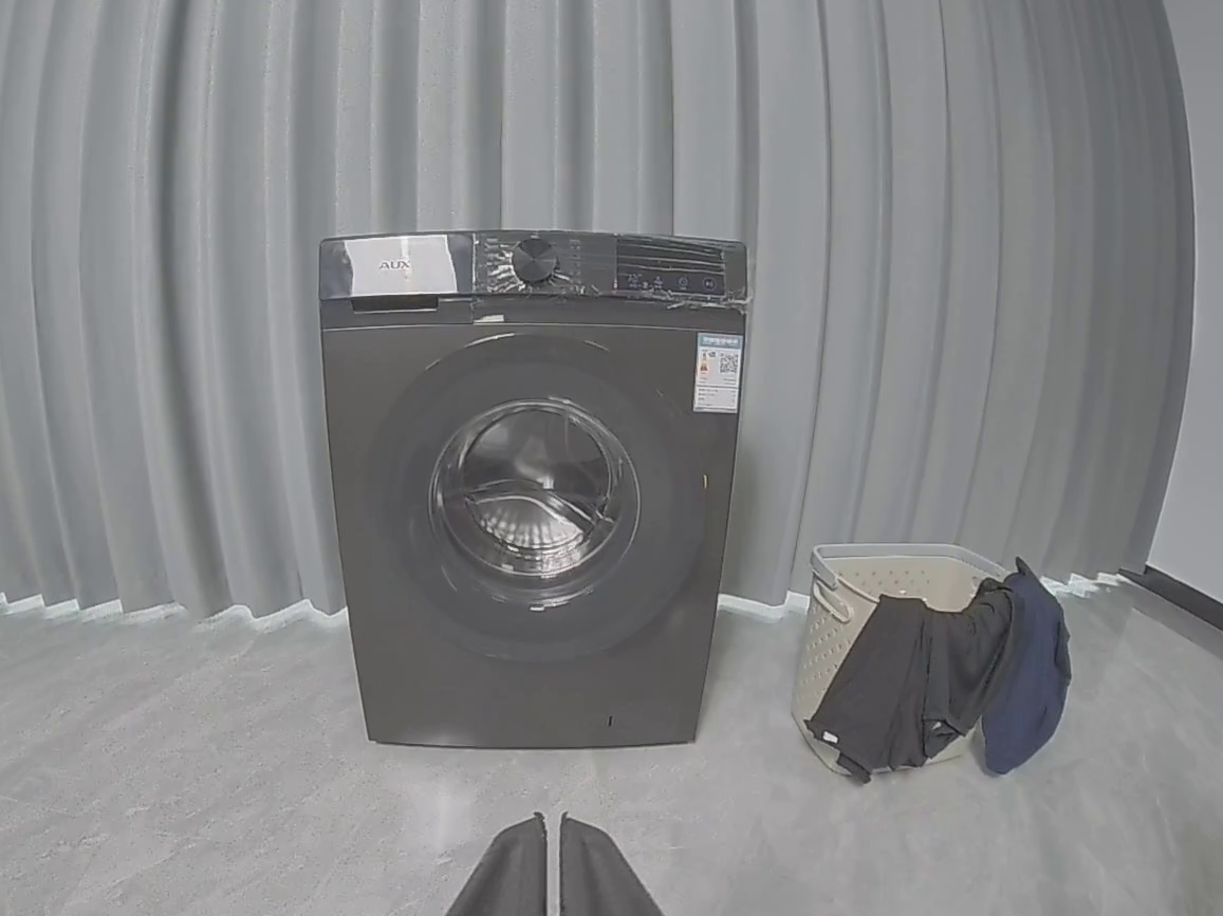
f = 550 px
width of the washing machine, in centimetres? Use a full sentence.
The width of the washing machine is 58.9 cm.

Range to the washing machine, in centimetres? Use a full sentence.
The image puts the washing machine at a depth of 80.2 cm.

